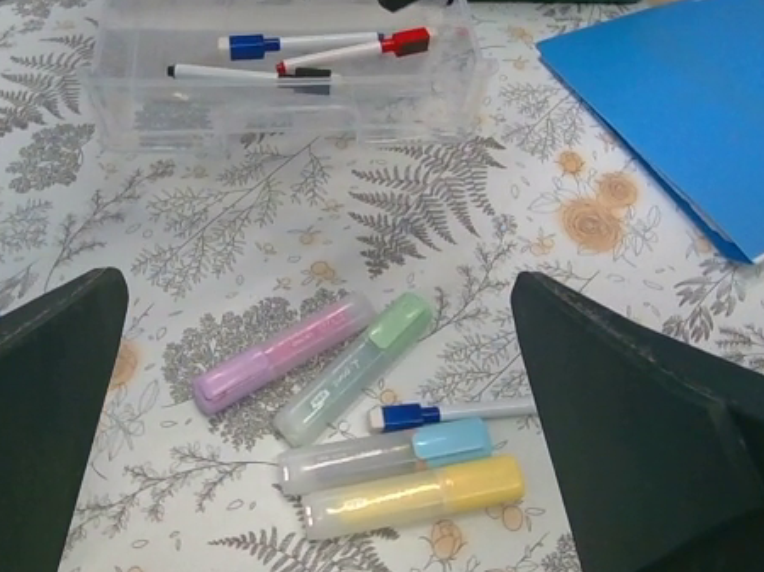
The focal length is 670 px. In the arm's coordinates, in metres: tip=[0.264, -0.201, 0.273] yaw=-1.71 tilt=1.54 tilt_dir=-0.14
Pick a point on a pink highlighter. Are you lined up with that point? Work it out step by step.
Pink highlighter: at (264, 364)
Spot straight below the gripper: (296, 532)
Gap right in the picture ~ -0.022 m
Gap up in the picture ~ 0.085 m
Picture right, in the arm's axes = (cos(yaw), sin(yaw)) = (cos(-1.71), sin(-1.71)) = (-0.139, -0.990)
Picture up, in the arm's axes = (-sin(yaw), cos(yaw)) = (0.990, -0.139)
Move = gap right * picture right + gap up * picture up = -0.022 * (-0.139, -0.990) + 0.085 * (0.990, -0.139) = (0.087, 0.010) m
New position = tip + move = (0.264, -0.201) + (0.087, 0.010) = (0.351, -0.191) m
Length of the move = sqrt(0.087**2 + 0.010**2) = 0.088 m
Lined up (within 0.02 m)? 0.088 >= 0.02, so no
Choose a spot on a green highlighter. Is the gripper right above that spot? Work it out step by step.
Green highlighter: at (408, 318)
Spot straight below the gripper: (296, 532)
Gap right in the picture ~ 0.064 m
Gap up in the picture ~ 0.116 m
Picture right, in the arm's axes = (cos(yaw), sin(yaw)) = (cos(-1.71), sin(-1.71)) = (-0.139, -0.990)
Picture up, in the arm's axes = (-sin(yaw), cos(yaw)) = (0.990, -0.139)
Move = gap right * picture right + gap up * picture up = 0.064 * (-0.139, -0.990) + 0.116 * (0.990, -0.139) = (0.106, -0.079) m
New position = tip + move = (0.264, -0.201) + (0.106, -0.079) = (0.370, -0.280) m
Length of the move = sqrt(0.106**2 + (-0.079)**2) = 0.132 m
Lined up (within 0.02 m)? 0.132 >= 0.02, so no
